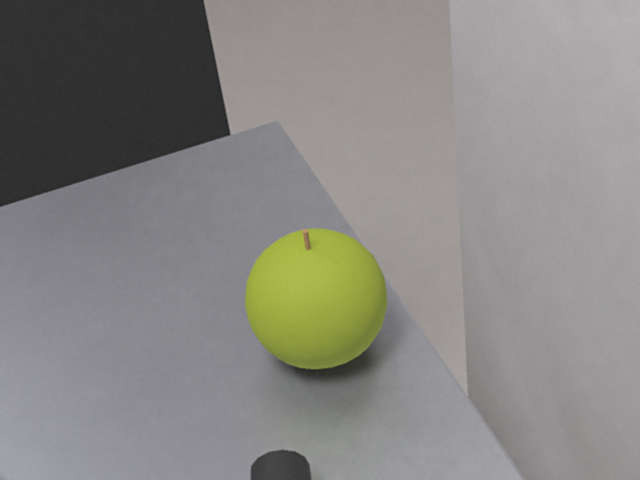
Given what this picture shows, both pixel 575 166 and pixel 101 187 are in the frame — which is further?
pixel 101 187

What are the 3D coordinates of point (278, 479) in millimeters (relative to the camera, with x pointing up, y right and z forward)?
(-95, -16, 442)

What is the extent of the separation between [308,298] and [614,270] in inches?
8.05

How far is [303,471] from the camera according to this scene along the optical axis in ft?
1.478

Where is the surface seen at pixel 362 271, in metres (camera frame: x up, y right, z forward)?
(-0.014, 0.019, 0.493)

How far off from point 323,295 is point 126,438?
0.368 ft

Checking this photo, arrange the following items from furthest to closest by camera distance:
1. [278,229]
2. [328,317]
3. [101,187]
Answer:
1. [101,187]
2. [278,229]
3. [328,317]

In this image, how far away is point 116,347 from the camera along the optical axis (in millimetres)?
549

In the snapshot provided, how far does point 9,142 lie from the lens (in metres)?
0.862

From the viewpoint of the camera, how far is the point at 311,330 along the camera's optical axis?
1.589 ft

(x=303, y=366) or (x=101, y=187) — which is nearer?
(x=303, y=366)

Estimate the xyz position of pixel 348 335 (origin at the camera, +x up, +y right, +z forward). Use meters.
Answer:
(-0.042, 0.013, 0.489)

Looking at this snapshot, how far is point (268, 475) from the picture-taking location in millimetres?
445

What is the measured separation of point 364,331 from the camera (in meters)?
0.494

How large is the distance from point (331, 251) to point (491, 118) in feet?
0.789

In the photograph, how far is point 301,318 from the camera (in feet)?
1.586

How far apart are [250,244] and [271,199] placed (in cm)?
3.9

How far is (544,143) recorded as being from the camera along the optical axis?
0.635 metres

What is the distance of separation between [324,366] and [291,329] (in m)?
0.029

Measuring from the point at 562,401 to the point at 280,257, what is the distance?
31.5 cm

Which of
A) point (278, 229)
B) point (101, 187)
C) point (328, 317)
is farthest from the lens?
point (101, 187)

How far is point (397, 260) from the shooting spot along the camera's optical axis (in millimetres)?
1837
